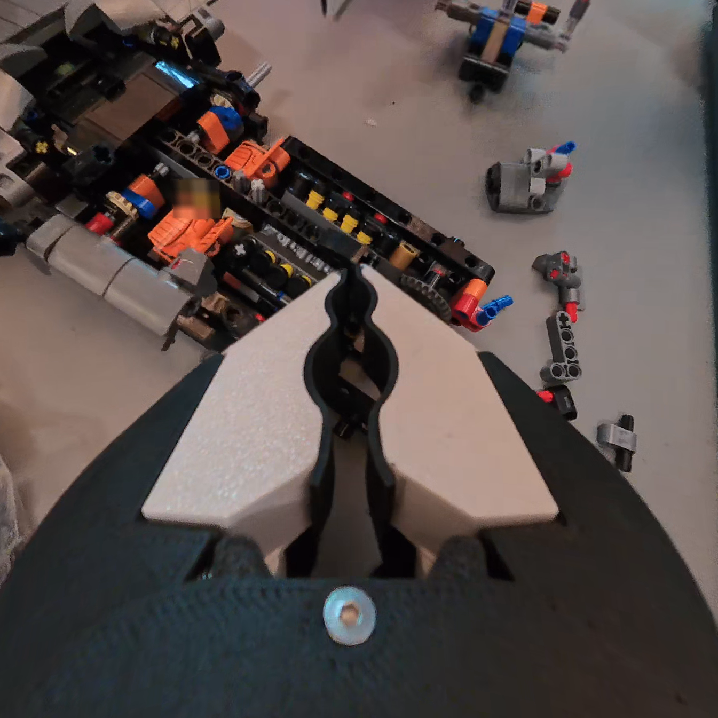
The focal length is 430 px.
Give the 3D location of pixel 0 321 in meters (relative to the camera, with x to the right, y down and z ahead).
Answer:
(-0.134, -0.015, 0.157)

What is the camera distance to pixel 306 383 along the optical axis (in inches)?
3.47

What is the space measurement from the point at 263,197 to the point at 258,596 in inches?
5.39

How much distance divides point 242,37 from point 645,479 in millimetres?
287

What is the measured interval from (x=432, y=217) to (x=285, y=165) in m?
0.08

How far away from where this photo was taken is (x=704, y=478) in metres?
0.20

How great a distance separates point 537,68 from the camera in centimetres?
24.2

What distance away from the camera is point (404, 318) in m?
0.11

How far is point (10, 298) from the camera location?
15.9cm

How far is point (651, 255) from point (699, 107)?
0.13 m

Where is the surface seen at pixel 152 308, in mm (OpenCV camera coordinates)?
(-61, -16, 125)

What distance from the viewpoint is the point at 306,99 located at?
206 mm

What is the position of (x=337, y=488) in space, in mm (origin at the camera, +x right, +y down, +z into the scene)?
(-8, 47, 168)

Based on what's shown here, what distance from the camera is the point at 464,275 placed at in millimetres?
172

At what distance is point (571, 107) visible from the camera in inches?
9.46

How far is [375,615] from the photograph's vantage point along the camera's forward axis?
53mm
